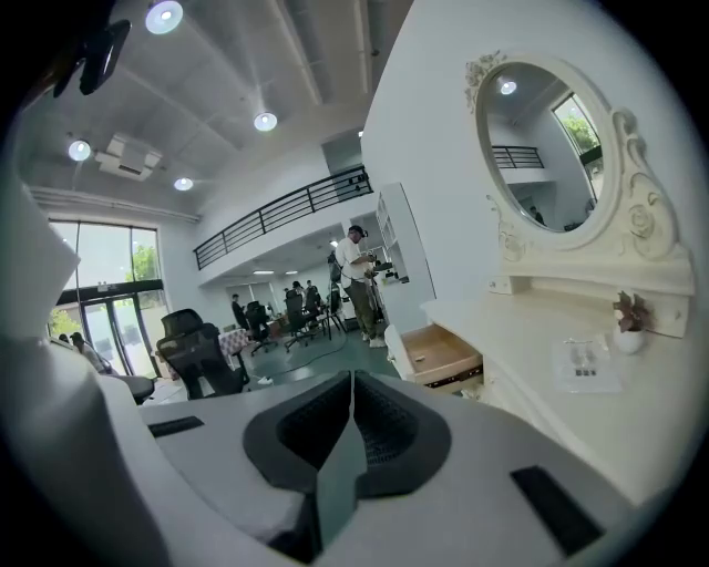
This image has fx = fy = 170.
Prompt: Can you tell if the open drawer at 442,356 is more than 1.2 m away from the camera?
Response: No.

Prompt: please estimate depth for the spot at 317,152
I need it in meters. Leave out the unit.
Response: 3.96

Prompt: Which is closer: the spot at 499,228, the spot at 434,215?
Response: spot at 499,228

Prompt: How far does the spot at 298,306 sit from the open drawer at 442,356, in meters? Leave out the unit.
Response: 3.10

